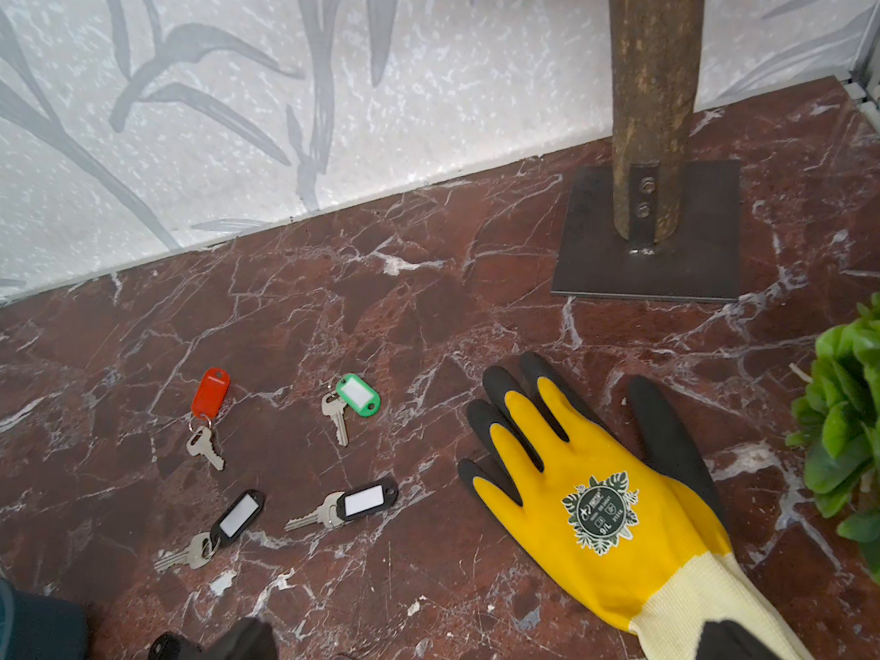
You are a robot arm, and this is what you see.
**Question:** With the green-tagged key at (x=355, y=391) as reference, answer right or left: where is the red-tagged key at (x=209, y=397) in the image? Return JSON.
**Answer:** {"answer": "left"}

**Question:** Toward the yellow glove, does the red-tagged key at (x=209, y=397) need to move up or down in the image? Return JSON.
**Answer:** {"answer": "down"}

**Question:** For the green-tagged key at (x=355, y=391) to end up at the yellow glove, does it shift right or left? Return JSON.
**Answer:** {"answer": "right"}

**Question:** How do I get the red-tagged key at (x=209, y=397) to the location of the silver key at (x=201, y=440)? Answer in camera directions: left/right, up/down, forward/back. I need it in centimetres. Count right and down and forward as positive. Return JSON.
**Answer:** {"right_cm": -0.1, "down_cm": 3.7, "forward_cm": -1.1}

